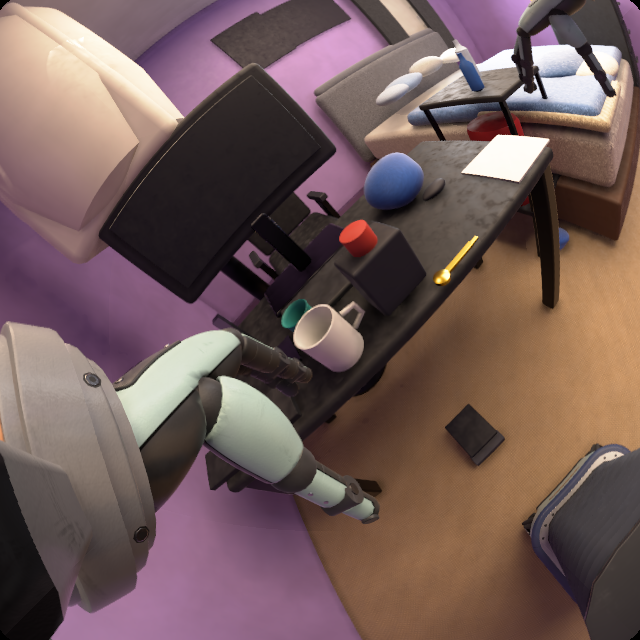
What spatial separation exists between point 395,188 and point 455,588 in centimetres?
142.4

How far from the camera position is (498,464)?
2.531 feet

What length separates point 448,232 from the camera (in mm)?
560

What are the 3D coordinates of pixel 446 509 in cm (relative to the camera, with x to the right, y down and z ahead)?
(50.2, 75.2, 79.8)

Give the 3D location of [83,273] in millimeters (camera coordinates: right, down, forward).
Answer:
(-1495, -294, 1216)

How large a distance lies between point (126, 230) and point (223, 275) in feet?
6.54

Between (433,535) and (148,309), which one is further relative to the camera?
(148,309)

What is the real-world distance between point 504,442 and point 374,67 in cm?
312.7

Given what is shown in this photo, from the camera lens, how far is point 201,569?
0.56 metres

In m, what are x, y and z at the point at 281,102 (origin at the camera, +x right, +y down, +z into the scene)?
(-0.108, -0.611, 0.577)

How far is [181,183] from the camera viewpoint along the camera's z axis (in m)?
0.59

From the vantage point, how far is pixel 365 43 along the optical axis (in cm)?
173.7

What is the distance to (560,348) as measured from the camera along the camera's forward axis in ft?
2.66

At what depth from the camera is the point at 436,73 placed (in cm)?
194.6

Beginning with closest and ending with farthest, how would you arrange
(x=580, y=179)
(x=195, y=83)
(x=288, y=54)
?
(x=580, y=179), (x=195, y=83), (x=288, y=54)

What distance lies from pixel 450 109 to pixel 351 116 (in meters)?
1.21

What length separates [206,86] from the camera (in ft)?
5.15

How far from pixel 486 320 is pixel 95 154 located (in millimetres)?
1603

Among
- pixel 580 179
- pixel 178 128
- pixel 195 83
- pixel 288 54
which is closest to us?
pixel 178 128

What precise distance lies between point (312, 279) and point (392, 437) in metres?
0.84

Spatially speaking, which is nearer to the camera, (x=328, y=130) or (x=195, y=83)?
(x=195, y=83)

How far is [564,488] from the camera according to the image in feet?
1.40

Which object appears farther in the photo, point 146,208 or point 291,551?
point 291,551
